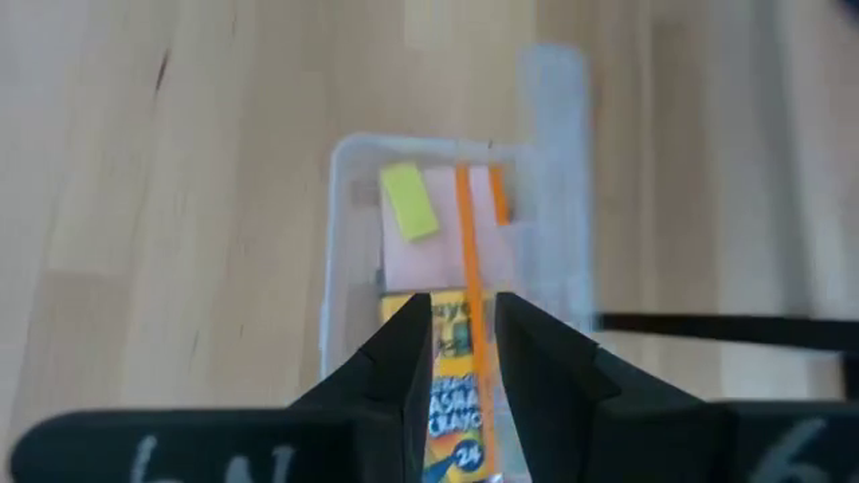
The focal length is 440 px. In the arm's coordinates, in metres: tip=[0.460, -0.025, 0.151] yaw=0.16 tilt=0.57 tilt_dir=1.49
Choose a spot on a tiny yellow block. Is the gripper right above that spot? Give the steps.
Tiny yellow block: at (404, 187)
Spot straight below the gripper: (403, 321)
Gap right in the image ≈ -0.002 m
Gap up in the image ≈ 0.081 m
Image right, in the arm's axes = (cos(yaw), sin(yaw)) = (cos(0.16), sin(0.16)) = (0.987, 0.159)
Image up, in the arm's axes = (-sin(yaw), cos(yaw)) = (-0.159, 0.987)
Move = gap right × image right + gap up × image up = -0.002 × (0.987, 0.159) + 0.081 × (-0.159, 0.987) = (-0.015, 0.080) m
Target = tip + move = (0.460, -0.025) + (-0.015, 0.080) = (0.445, 0.055) m
Distance to move = √((-0.015)² + 0.080²) = 0.081 m
Lined up (within 0.02 m)? 0.081 ≥ 0.02, so no
